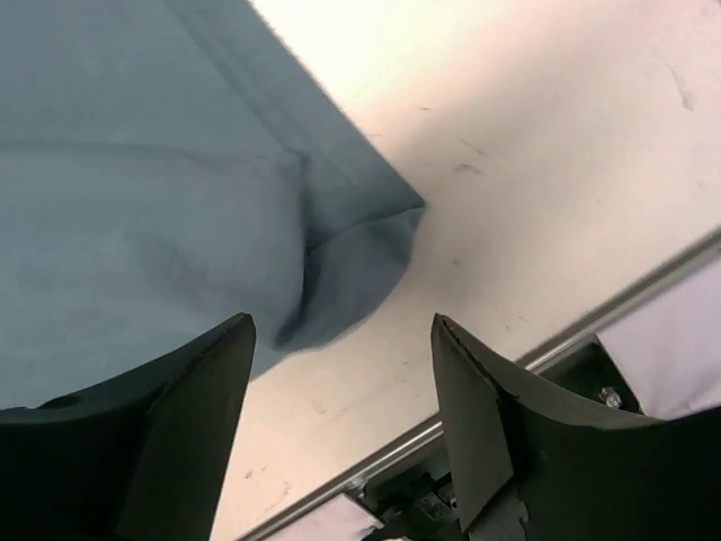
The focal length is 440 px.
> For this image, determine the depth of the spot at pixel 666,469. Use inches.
roughly 1.7 inches
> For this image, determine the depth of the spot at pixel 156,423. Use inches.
roughly 3.1 inches
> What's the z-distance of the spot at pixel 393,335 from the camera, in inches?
roughly 10.9 inches
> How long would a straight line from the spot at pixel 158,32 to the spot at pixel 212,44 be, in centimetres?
roughly 2.5 centimetres
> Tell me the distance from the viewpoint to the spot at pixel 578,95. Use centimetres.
roughly 22.8 centimetres
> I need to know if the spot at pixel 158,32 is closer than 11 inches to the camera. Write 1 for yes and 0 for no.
1
